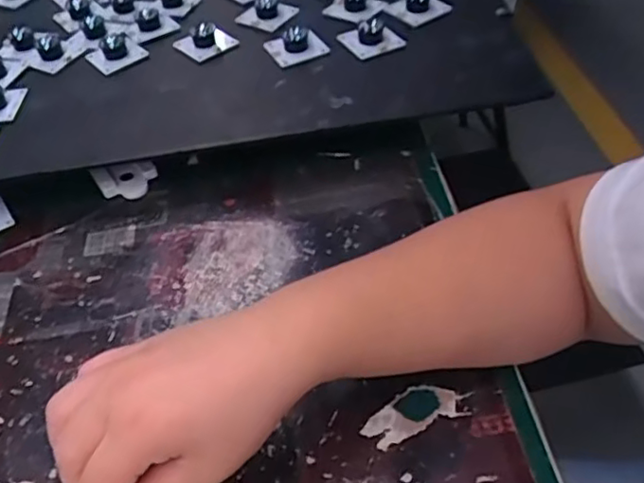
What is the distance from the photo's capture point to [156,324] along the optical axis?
387mm

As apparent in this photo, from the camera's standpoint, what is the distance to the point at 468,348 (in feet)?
1.048

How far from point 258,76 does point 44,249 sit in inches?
8.48

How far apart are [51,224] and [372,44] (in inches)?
11.33

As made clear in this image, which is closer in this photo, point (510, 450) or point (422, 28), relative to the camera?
point (510, 450)

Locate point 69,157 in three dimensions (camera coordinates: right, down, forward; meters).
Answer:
(-0.180, -0.060, 0.446)

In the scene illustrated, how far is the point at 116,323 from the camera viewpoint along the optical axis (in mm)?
393

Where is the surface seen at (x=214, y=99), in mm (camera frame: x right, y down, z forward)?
(-85, -112, 495)

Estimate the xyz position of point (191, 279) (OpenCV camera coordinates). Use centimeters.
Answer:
(-8.6, 2.5, 41.2)

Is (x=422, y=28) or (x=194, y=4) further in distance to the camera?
(x=194, y=4)

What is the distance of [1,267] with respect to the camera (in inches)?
17.24

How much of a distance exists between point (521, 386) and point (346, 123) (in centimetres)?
21.8

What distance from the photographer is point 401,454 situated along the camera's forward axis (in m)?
0.318

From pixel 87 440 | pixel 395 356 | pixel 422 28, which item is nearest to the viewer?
pixel 87 440

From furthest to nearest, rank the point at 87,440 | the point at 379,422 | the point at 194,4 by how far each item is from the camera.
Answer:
the point at 194,4 > the point at 379,422 > the point at 87,440

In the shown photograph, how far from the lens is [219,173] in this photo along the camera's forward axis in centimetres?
48.7

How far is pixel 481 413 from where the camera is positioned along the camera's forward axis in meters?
0.330

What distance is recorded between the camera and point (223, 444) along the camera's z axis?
0.263 meters

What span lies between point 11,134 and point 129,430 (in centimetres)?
31.4

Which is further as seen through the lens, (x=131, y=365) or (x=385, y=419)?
(x=385, y=419)

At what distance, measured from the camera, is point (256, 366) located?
0.896ft

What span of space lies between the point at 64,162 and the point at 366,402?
0.896 ft

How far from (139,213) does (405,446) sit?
258 mm
